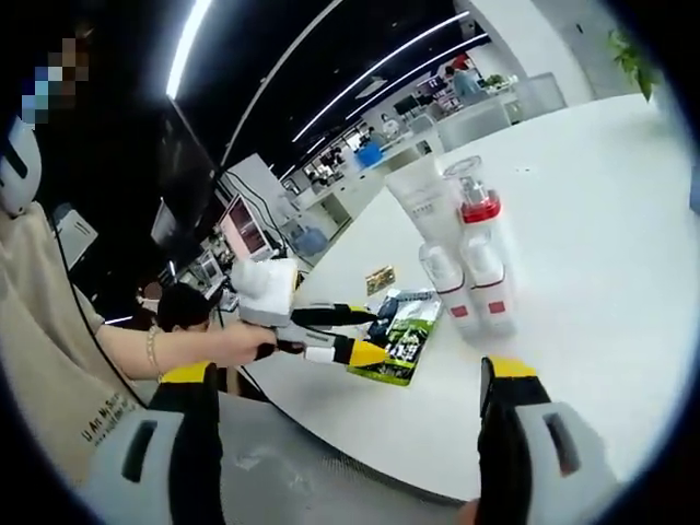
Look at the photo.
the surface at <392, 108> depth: 4.6 metres
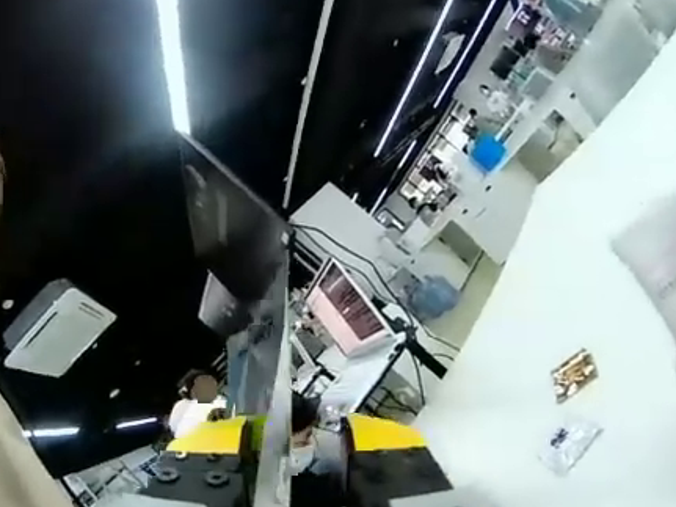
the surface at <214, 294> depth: 1.6 metres
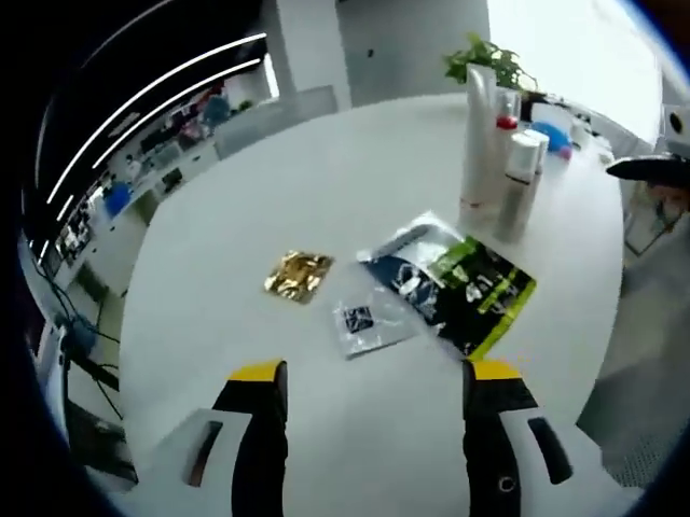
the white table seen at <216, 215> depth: 0.4 metres
